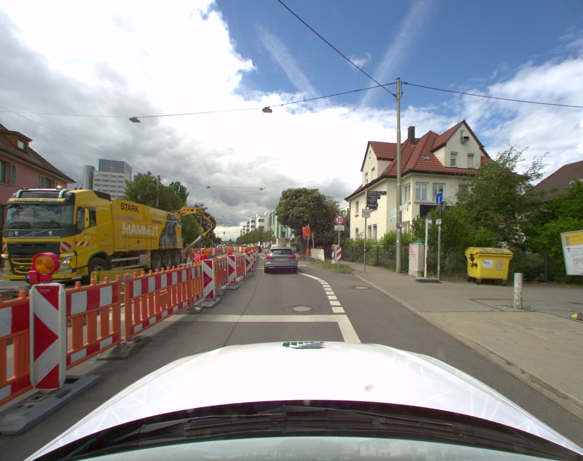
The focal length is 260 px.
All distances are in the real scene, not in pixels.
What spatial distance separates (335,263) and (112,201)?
1243cm

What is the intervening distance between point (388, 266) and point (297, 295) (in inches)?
374

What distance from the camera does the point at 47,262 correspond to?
30.5ft

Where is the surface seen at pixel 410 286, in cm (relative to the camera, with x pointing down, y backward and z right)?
(190, -856, 408)

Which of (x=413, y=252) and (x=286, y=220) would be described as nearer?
(x=413, y=252)

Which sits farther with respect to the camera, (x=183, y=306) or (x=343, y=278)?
(x=343, y=278)

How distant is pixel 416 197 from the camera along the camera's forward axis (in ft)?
68.8

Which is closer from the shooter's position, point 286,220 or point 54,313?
point 54,313

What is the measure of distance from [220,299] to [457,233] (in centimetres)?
1021

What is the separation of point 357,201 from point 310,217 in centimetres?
857

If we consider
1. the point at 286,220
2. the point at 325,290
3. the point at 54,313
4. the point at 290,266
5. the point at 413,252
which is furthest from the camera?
the point at 286,220

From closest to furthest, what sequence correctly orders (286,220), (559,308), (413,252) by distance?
1. (559,308)
2. (413,252)
3. (286,220)

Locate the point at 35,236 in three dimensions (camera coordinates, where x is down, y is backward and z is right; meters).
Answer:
(0.23, -9.30, -8.91)

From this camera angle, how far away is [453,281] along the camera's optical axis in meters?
10.3

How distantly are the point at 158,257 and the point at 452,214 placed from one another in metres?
15.6

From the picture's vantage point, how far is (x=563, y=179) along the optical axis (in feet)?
94.0

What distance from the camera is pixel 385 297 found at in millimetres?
7219

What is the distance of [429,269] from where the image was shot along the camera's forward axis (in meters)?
11.6

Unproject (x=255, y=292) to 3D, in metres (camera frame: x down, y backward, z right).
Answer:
(1.98, -8.26, -1.13)

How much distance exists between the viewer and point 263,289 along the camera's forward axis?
8.85 meters

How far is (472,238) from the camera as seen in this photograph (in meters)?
10.6

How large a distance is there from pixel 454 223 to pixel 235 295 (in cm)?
992

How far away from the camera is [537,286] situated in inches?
378
